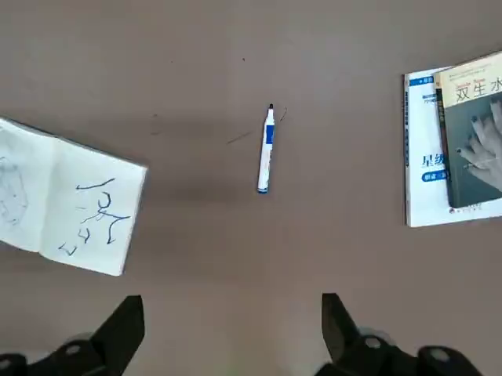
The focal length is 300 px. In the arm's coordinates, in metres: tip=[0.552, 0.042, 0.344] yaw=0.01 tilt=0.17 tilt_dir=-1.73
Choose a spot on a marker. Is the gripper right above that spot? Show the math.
Marker: at (265, 153)
Where the gripper would land: (253, 163)
Error right in the picture ~ 0.019 m
Error up in the picture ~ 0.019 m
Picture right, in the arm's axes = (cos(yaw), sin(yaw)) = (cos(0.01), sin(0.01)) = (1.000, 0.010)
Picture up, in the arm's axes = (-sin(yaw), cos(yaw)) = (-0.010, 1.000)
Move = error right * picture right + error up * picture up = 0.019 * (1.000, 0.010) + 0.019 * (-0.010, 1.000) = (0.019, 0.019) m
New position = tip + move = (0.552, 0.042) + (0.019, 0.019) = (0.571, 0.061) m
Length of the move = sqrt(0.019**2 + 0.019**2) = 0.027 m
Lined up (within 0.02 m)? 0.027 >= 0.02, so no
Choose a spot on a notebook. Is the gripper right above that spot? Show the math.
Notebook: at (70, 207)
Where the gripper would land: (253, 163)
Error right in the picture ~ -0.301 m
Error up in the picture ~ -0.071 m
Picture right, in the arm's axes = (cos(yaw), sin(yaw)) = (cos(0.01), sin(0.01)) = (1.000, 0.010)
Picture up, in the arm's axes = (-sin(yaw), cos(yaw)) = (-0.010, 1.000)
Move = error right * picture right + error up * picture up = -0.301 * (1.000, 0.010) + (-0.071) * (-0.010, 1.000) = (-0.300, -0.074) m
New position = tip + move = (0.552, 0.042) + (-0.300, -0.074) = (0.252, -0.032) m
Length of the move = sqrt((-0.300)**2 + (-0.074)**2) = 0.309 m
Lined up (within 0.02 m)? 0.309 >= 0.02, so no
